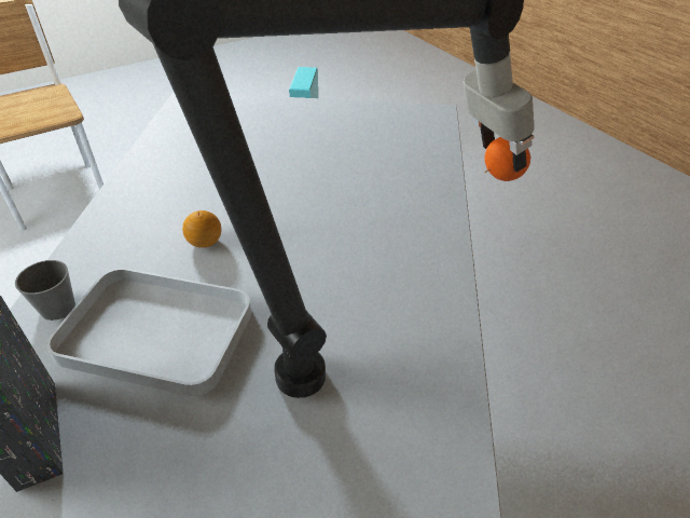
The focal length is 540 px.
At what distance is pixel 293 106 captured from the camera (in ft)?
5.357

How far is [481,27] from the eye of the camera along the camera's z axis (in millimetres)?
692

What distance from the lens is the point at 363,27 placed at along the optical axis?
1.895 ft

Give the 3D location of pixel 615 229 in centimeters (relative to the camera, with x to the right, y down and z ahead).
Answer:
(125.3, -13.8, 251.4)

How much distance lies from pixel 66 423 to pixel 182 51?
656 millimetres

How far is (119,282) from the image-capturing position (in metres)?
1.073

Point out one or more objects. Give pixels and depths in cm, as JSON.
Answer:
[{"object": "tray", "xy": [153, 330], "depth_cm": 98.1}, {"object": "cup", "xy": [45, 278], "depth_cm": 101.6}]

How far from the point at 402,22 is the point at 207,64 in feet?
0.782

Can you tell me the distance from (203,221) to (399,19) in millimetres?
647

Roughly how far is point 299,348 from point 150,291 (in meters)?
0.409

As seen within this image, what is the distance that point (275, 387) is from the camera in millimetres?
896

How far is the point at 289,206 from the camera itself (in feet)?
4.142

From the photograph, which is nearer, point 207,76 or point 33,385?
point 207,76

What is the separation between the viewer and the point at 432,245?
1162 millimetres

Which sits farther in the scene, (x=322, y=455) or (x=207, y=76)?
(x=322, y=455)

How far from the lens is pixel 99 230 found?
1197mm

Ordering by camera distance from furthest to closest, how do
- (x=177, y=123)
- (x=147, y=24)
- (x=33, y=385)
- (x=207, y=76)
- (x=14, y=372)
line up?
1. (x=177, y=123)
2. (x=33, y=385)
3. (x=14, y=372)
4. (x=207, y=76)
5. (x=147, y=24)

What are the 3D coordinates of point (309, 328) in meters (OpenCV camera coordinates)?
(-0.051, 0.102, 0.792)
